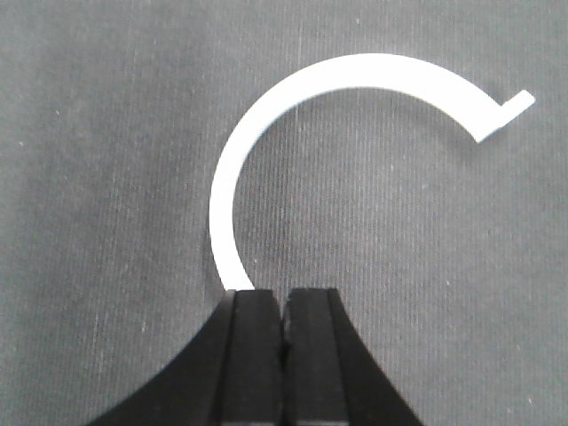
Can you tell if pixel (266, 301) is closer to the camera than pixel (112, 302)?
=> yep
Depth-wise, which is further back, pixel (316, 193) or pixel (364, 399)?
=> pixel (316, 193)
Depth-wise, pixel (287, 400) or pixel (22, 286): which comes first?
=> pixel (287, 400)
Pixel (364, 399) to pixel (130, 148), how far?
=> 20.9 cm
How far is pixel (112, 302) to pixel (316, 193)?
=> 12.5 cm
Length of the straight line joining pixel (22, 286) and pixel (266, 301)?
=> 19.1 cm
